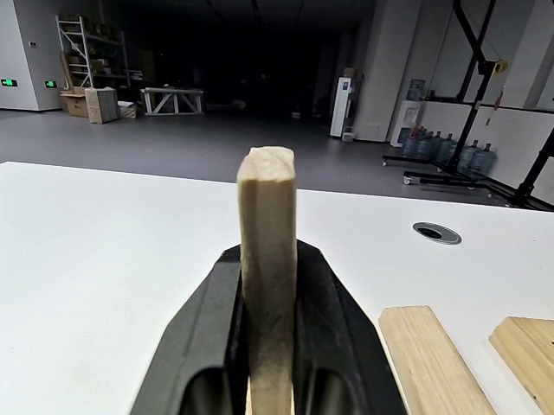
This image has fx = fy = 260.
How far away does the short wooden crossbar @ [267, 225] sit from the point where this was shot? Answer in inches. 2.3 inches or so.
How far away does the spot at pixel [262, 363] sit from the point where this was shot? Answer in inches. 2.8 inches or so.
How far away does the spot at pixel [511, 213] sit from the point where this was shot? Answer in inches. 13.9 inches or so.
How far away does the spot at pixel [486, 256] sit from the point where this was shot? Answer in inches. 10.5 inches or so.
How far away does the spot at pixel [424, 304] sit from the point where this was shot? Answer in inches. 7.9 inches or so.
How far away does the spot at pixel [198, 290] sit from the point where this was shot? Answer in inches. 2.6 inches or so.
